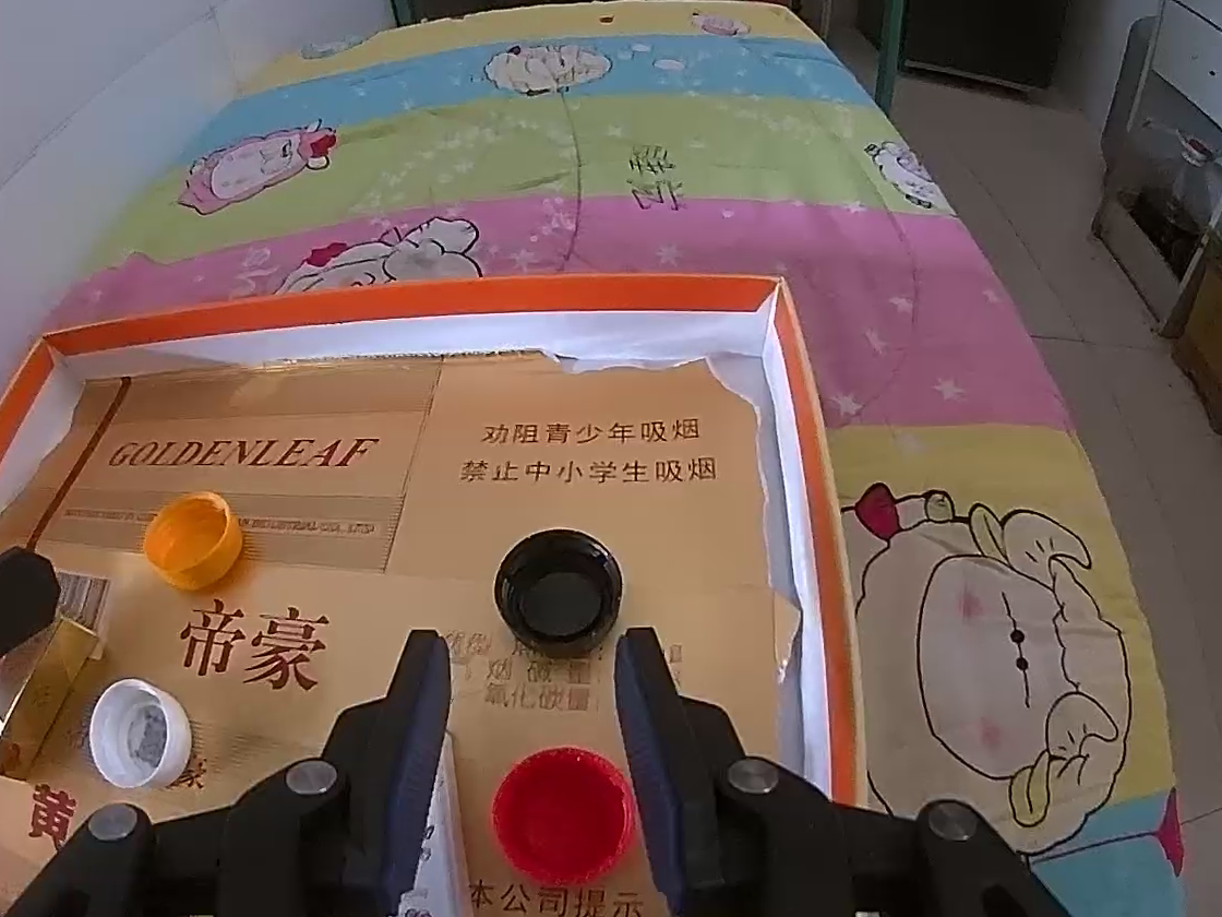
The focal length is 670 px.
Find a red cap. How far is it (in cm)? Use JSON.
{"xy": [565, 809], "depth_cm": 13.2}
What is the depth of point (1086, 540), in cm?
15.8
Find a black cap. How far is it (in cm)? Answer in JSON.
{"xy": [559, 582], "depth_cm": 16.1}
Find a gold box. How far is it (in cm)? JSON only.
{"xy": [20, 705], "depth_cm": 14.8}
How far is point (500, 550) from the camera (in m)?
0.18
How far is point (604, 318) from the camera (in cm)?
20.7
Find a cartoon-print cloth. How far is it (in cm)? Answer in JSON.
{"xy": [710, 139], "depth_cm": 31.1}
